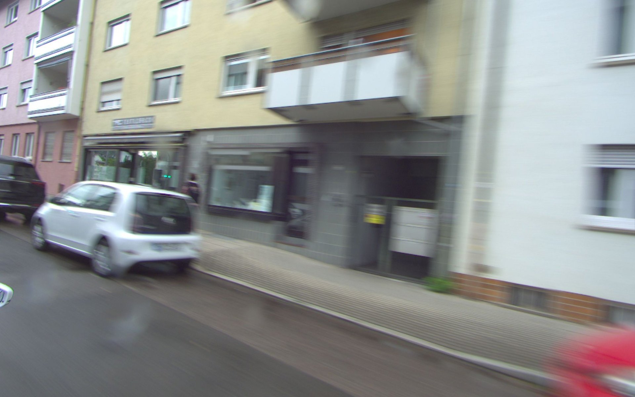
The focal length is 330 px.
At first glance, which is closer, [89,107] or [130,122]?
[130,122]

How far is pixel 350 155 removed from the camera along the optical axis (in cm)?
812

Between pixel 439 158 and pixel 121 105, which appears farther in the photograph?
pixel 121 105

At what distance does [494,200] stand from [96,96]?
16804mm

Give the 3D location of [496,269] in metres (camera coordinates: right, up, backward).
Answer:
(3.44, -1.15, -6.33)

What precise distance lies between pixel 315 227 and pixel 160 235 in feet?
13.2

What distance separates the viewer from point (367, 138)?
7989 millimetres

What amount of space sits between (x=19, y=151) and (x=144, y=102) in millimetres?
13066

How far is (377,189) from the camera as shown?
9.84 metres

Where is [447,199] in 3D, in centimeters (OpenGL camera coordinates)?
(272, 16, -687)

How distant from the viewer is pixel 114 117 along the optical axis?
14028 millimetres

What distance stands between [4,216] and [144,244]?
8.36 m

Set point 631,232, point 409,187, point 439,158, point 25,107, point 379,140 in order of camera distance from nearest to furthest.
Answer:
point 631,232 < point 439,158 < point 379,140 < point 409,187 < point 25,107

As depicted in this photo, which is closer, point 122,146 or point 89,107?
point 122,146

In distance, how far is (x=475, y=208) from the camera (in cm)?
657

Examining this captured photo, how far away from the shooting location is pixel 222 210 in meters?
10.2

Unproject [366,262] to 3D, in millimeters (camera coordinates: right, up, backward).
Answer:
(1403, -1571, -9626)

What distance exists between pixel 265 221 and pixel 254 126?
9.17 feet

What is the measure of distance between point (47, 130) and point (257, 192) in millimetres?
13668

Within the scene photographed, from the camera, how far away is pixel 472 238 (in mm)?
6552

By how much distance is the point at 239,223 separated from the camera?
32.6ft

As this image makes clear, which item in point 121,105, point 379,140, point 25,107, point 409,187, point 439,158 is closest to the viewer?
point 439,158

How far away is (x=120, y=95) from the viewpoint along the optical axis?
1406 cm
